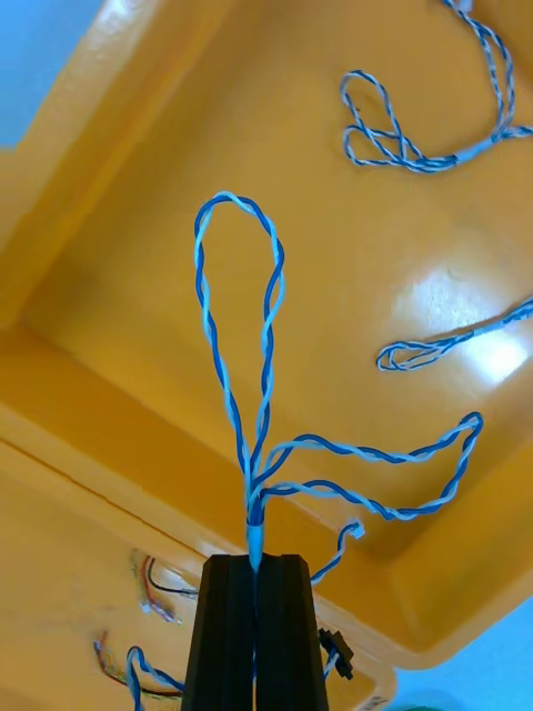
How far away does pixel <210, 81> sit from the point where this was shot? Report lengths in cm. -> Roughly 21.0 cm from the viewpoint.
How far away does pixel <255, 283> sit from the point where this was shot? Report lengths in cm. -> Roughly 24.4 cm from the viewpoint.
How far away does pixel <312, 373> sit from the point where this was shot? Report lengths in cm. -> Roughly 26.5 cm from the viewpoint.
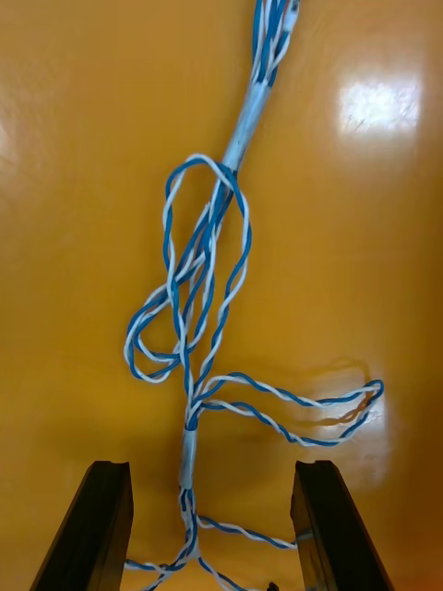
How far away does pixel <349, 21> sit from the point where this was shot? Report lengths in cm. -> Roughly 8.0 cm from the viewpoint.
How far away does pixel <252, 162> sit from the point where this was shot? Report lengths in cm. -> Roughly 8.7 cm from the viewpoint.
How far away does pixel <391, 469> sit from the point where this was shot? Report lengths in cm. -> Roughly 12.3 cm from the viewpoint.
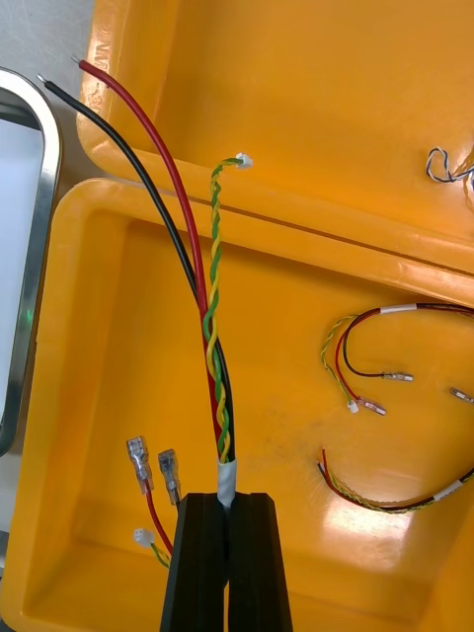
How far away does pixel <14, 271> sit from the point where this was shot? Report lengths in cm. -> Roughly 26.8 cm from the viewpoint.
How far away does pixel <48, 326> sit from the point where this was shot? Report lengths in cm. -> Roughly 20.8 cm from the viewpoint.
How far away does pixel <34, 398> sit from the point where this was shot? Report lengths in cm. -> Roughly 21.9 cm from the viewpoint.
